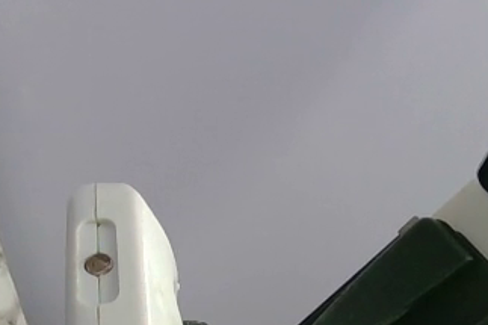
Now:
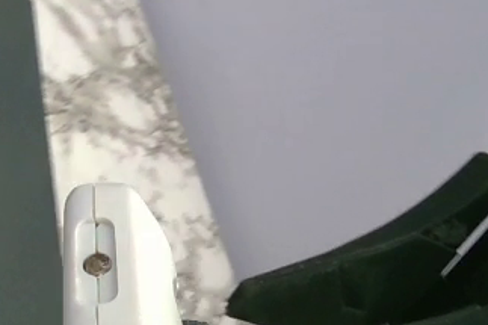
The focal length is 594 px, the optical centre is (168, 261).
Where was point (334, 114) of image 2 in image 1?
[121, 144]
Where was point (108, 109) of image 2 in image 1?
out of view
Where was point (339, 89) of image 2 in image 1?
[126, 122]
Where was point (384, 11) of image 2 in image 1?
[168, 55]
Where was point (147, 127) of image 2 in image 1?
out of view
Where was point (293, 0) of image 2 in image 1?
[86, 32]
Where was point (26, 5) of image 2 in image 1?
out of view
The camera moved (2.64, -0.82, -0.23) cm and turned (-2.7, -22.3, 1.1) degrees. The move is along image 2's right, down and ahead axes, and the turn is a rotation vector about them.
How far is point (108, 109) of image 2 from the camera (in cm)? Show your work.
Match in image 1: out of view, so can't triangulate
Depth ≈ 62.0 cm
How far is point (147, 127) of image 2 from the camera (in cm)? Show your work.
Match in image 1: out of view, so can't triangulate
Depth ≈ 69.2 cm
